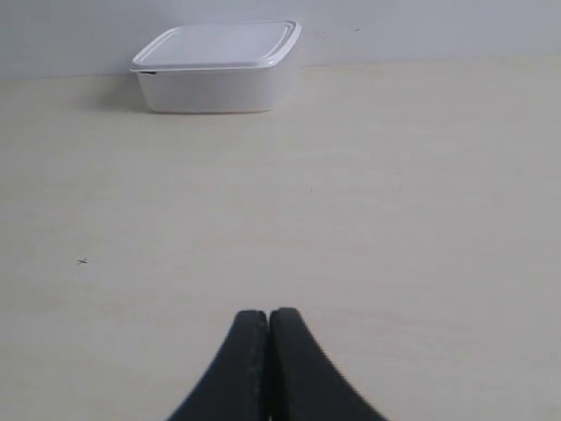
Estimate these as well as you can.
(1) i need the depth for the spot at pixel (x=22, y=249)
[a] 0.468 m [b] 0.225 m [c] 0.108 m [d] 0.052 m
Solution: [a]
(2) Using depth, how far is the spot at pixel (x=258, y=289) from the spot at pixel (x=400, y=43)?
[a] 0.411 m [b] 0.789 m
Solution: [a]
(3) From the camera's point of view, which is nearer: the spot at pixel (x=400, y=43) or the spot at pixel (x=504, y=357)?
[a] the spot at pixel (x=504, y=357) [b] the spot at pixel (x=400, y=43)
Solution: [a]
(4) Need the closer of the spot at pixel (x=258, y=289) and the spot at pixel (x=39, y=213) to the camera.
[a] the spot at pixel (x=39, y=213) [b] the spot at pixel (x=258, y=289)
Solution: [b]
